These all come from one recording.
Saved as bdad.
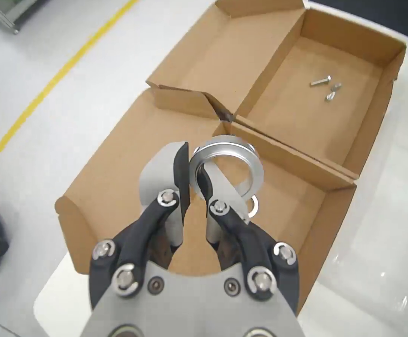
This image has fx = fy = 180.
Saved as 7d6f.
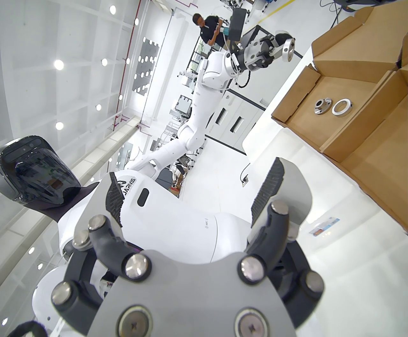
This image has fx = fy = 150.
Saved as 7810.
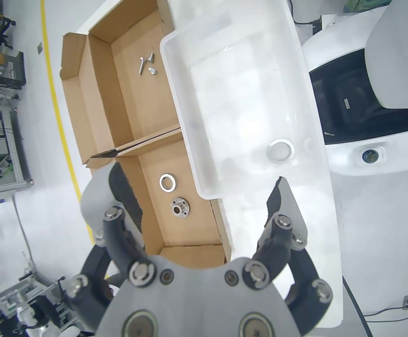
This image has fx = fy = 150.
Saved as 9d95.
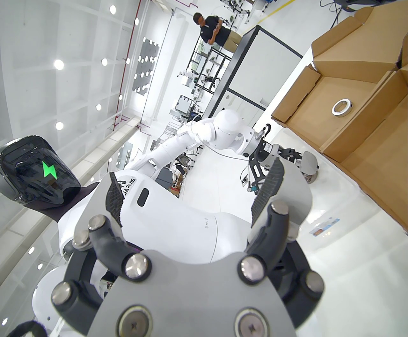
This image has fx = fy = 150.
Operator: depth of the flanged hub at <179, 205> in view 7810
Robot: 0.40m.
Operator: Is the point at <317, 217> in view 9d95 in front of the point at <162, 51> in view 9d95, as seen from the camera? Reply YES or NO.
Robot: YES.
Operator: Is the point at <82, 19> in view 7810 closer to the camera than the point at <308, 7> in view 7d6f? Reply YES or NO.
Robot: YES.
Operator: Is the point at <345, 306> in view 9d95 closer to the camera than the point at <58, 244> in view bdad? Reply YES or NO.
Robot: YES.
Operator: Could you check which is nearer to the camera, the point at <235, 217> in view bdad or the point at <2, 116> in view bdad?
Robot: The point at <235, 217> in view bdad.
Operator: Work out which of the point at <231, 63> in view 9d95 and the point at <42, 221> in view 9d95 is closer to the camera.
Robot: The point at <231, 63> in view 9d95.
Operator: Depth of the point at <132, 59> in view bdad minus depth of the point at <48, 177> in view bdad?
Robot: 0.19m.
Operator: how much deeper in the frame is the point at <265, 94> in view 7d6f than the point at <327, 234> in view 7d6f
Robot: 0.66m.
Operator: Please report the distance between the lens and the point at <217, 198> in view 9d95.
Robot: 2.90m.
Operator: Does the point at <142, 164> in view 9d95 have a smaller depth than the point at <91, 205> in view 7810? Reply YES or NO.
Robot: NO.
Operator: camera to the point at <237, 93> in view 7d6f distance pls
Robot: 0.98m.
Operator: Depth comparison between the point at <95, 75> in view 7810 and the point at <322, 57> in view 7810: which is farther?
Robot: The point at <322, 57> in view 7810.
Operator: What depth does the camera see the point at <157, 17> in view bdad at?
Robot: 1.46m.
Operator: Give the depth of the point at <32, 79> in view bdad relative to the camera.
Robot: 1.43m.
